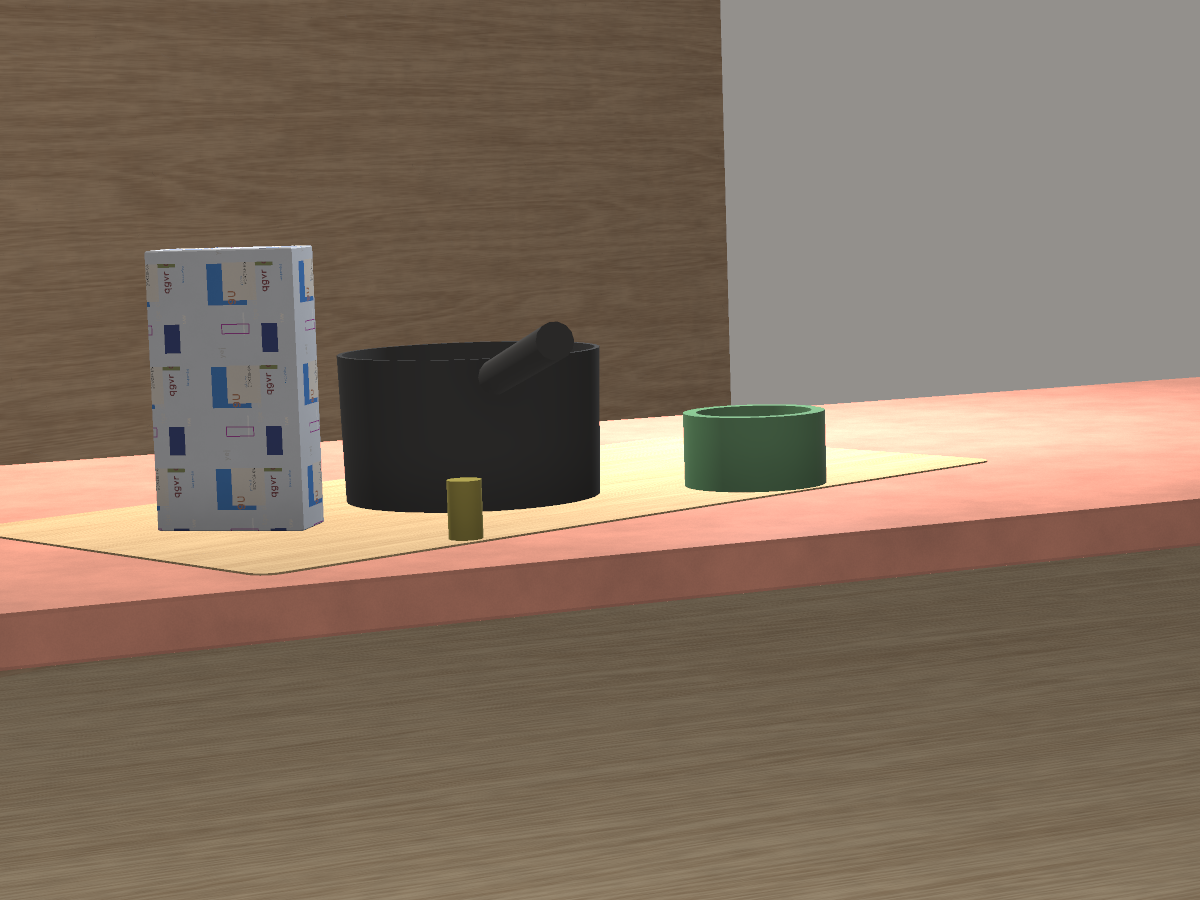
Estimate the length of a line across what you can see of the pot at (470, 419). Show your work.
Real span ≈ 16.3 cm
Edge pixels: (342, 429), (599, 411)
Apparent span = √((599 − 342)² + (429 − 411)²) = 258 px
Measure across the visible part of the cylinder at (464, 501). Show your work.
Real span ≈ 3.6 cm
Edge pixels: (463, 478), (466, 540)
Apparent span = √((466 − 463)² + (540 − 478)²) = 62 px
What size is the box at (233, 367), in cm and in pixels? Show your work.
Real span ≈ 16.9 cm
Edge pixels: (228, 247), (240, 530)
Apparent span = √((240 − 228)² + (530 − 247)²) = 283 px
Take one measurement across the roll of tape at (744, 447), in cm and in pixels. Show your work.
Real span ≈ 9.1 cm
Edge pixels: (684, 449), (825, 446)
Apparent span = √((825 − 684)² + (449 − 446)²) = 141 px
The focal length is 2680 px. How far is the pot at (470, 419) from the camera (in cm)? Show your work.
Distance from the camera = focal length × real span ÷ apparent span = 2680 × 16.3 ÷ 258 = 169.3 cm
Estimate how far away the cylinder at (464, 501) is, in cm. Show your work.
Distance from the camera = focal length × real span ÷ apparent span = 2680 × 3.6 ÷ 62 = 155.6 cm
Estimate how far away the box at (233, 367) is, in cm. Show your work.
Distance from the camera = focal length × real span ÷ apparent span = 2680 × 16.9 ÷ 283 = 160.0 cm
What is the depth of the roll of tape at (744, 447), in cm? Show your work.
Distance from the camera = focal length × real span ÷ apparent span = 2680 × 9.1 ÷ 141 = 173.0 cm
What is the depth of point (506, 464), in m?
1.664
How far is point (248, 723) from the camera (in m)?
4.746
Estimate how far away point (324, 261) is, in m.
5.914
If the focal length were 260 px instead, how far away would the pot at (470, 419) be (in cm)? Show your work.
Distance from the camera = focal length × real span ÷ apparent span = 260 × 16.3 ÷ 258 = 16.4 cm
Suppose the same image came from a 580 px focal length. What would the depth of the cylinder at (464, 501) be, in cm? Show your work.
Distance from the camera = focal length × real span ÷ apparent span = 580 × 3.6 ÷ 62 = 33.7 cm
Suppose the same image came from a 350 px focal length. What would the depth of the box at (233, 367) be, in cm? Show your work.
Distance from the camera = focal length × real span ÷ apparent span = 350 × 16.9 ÷ 283 = 20.9 cm
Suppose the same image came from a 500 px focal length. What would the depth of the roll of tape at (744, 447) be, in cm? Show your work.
Distance from the camera = focal length × real span ÷ apparent span = 500 × 9.1 ÷ 141 = 32.3 cm
